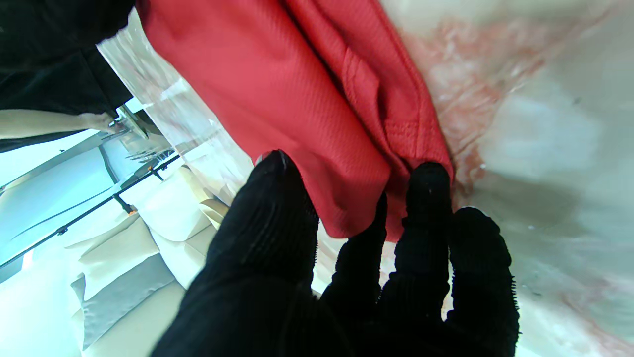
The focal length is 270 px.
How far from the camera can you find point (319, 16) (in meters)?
0.109

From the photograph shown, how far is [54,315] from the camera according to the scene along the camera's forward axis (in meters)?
0.634

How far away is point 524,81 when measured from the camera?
8.0 cm

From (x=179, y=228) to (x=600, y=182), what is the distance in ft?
2.767

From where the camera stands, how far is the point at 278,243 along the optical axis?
6.9 centimetres

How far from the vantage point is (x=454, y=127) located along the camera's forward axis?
105 millimetres

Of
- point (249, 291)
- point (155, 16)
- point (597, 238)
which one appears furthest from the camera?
point (155, 16)

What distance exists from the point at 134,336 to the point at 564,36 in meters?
0.711

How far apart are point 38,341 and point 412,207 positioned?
881 millimetres

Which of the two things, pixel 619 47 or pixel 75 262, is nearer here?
pixel 619 47

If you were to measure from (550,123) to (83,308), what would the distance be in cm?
87.7

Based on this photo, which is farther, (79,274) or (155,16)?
(79,274)

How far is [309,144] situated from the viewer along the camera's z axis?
123 mm

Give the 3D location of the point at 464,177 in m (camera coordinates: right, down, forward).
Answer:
(0.062, -0.002, 0.117)

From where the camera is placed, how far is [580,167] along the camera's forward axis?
0.274 ft

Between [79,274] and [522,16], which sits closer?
[522,16]

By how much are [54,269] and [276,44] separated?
106.4cm

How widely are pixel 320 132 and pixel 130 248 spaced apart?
866 millimetres

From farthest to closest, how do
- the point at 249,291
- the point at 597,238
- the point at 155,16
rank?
the point at 155,16, the point at 597,238, the point at 249,291

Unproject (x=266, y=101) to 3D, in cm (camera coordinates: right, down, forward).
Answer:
(-2.5, -3.8, 12.7)

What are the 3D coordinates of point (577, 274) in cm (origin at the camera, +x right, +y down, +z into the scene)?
(10.3, 3.7, 10.7)

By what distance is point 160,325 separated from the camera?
535 millimetres

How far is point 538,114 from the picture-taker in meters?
0.083
